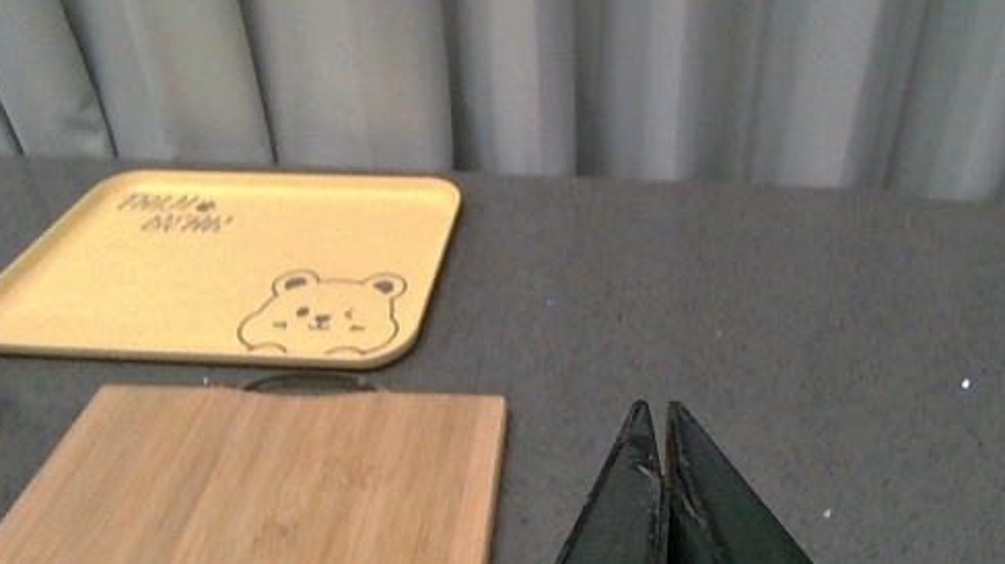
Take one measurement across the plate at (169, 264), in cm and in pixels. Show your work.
Physical size ≈ 30.5 cm
Opposite edges: (15, 261), (435, 274)
Size in pixels = √((435 - 15)² + (274 - 261)²) = 420 px
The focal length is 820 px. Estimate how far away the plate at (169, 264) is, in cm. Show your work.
Distance = focal length × physical size / size in pixels = 820 × 30.5 / 420 = 59.5 cm
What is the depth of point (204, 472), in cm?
42.5
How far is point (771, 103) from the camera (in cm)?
69.4
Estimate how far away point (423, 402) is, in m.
0.464
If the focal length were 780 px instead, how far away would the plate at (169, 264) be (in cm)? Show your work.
Distance = focal length × physical size / size in pixels = 780 × 30.5 / 420 = 56.6 cm
